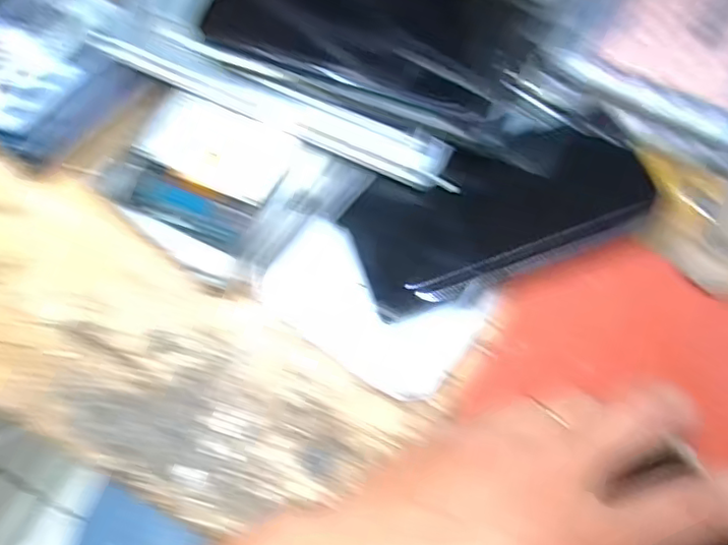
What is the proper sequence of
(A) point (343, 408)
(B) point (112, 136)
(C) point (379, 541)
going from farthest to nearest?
(B) point (112, 136) → (A) point (343, 408) → (C) point (379, 541)

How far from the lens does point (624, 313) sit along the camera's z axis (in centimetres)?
30.1

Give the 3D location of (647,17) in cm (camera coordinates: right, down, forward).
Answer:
(14.4, -12.9, 31.0)

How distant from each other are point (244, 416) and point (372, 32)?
0.227 metres

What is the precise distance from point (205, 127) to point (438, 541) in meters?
0.225

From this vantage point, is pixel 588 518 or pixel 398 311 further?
pixel 398 311

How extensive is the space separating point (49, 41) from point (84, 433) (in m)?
0.212

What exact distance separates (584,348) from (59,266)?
10.51 inches

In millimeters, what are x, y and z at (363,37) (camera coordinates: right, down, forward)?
(0, -139, 359)

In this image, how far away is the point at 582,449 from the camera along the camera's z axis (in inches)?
8.68

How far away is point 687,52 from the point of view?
0.303m

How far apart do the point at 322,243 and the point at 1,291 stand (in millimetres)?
163

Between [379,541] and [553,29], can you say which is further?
[553,29]

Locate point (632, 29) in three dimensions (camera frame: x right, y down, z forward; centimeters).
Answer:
(13.6, -12.2, 30.8)

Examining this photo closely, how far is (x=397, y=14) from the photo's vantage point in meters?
0.339

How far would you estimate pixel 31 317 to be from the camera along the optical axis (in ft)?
0.997

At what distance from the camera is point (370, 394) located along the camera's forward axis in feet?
0.955

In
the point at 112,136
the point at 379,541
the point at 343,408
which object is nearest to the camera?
the point at 379,541

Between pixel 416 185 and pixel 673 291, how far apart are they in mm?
139

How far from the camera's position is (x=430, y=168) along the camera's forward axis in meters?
0.308

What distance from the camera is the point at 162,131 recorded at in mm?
315

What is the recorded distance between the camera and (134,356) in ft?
0.974
